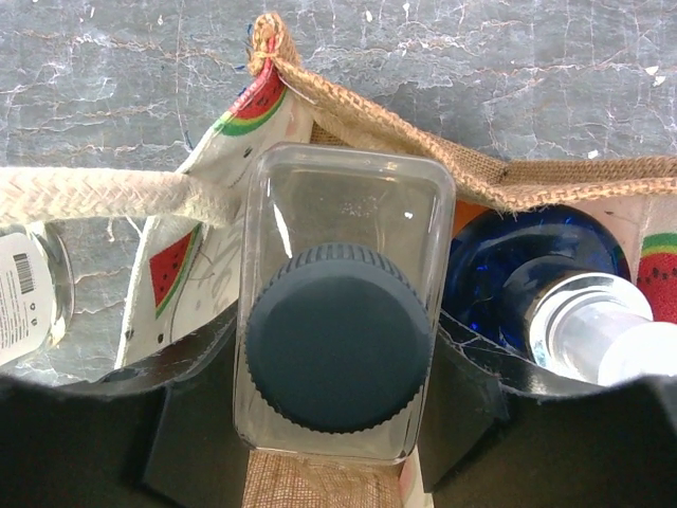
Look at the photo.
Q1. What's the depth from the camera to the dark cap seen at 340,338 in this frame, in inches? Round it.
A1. About 3 in

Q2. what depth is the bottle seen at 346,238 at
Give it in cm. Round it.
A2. About 11 cm

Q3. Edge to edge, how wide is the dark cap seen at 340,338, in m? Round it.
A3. About 0.04 m

